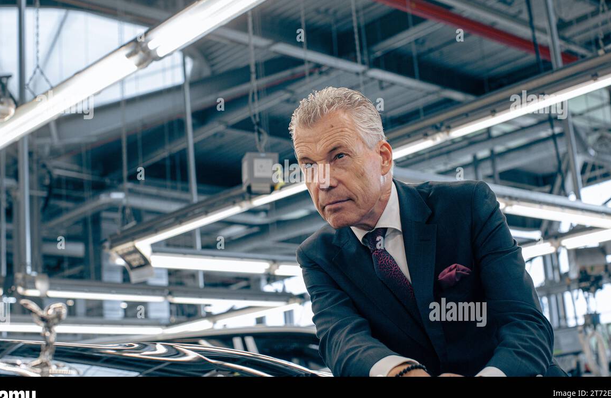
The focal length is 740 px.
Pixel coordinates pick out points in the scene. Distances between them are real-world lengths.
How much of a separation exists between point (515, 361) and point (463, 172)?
476 inches

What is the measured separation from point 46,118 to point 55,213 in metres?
9.80

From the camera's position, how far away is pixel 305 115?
143cm

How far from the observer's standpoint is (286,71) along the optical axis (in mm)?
9225

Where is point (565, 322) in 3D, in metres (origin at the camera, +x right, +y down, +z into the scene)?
(5.95, 2.83, 17.04)

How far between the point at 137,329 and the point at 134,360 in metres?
10.5

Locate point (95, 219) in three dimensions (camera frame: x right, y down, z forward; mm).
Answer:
(-3799, 371, 13438)

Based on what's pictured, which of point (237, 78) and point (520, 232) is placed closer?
point (237, 78)

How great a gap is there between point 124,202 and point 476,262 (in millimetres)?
10573

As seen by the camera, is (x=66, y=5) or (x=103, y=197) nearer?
(x=66, y=5)

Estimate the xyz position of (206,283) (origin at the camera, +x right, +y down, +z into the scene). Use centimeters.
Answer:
(-251, 214, 1884)

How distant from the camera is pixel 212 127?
34.5 feet

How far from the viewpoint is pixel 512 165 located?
1281 cm

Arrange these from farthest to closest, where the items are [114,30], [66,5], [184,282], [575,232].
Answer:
[184,282] > [114,30] > [66,5] > [575,232]

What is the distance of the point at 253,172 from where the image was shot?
18.0 feet

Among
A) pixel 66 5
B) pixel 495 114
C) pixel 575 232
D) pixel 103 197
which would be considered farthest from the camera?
pixel 103 197

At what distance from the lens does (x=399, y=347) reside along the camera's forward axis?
4.96ft

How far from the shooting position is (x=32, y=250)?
1046 cm

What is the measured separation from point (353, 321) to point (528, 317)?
33cm

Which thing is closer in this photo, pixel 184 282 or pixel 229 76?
pixel 229 76

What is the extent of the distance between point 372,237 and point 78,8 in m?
7.55

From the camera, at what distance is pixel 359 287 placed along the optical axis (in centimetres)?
153
